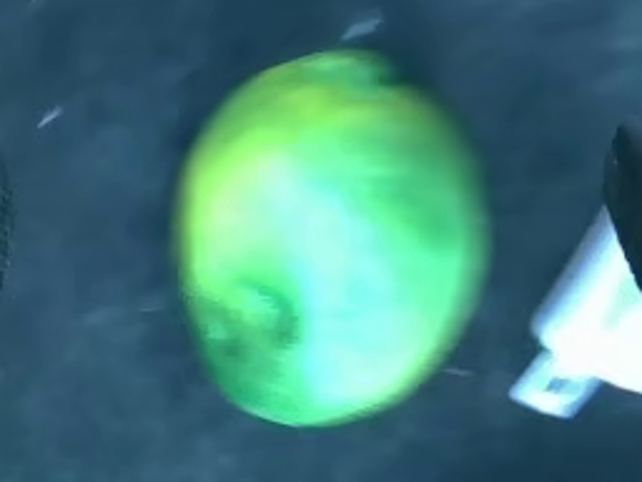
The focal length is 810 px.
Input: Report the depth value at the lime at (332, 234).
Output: 150 mm.
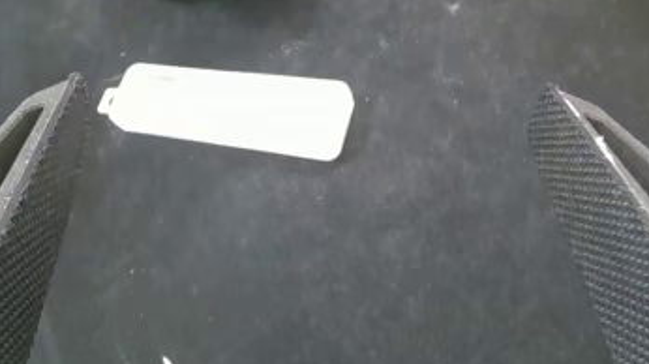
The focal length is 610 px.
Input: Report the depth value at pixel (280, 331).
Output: 254 mm.
